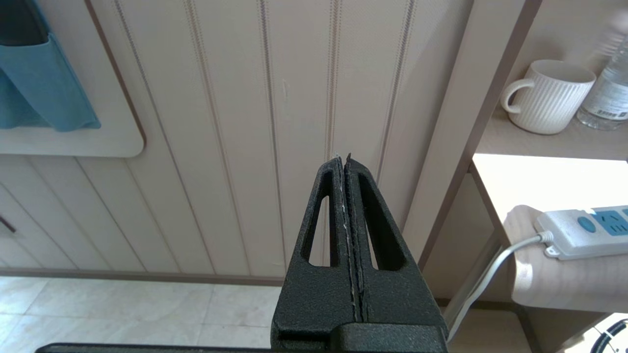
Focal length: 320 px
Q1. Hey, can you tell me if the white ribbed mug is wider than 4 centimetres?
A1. Yes

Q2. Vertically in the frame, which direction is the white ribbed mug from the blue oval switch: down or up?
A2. Up

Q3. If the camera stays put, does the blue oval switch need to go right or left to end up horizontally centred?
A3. Left

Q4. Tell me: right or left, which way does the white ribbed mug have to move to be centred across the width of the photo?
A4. Left

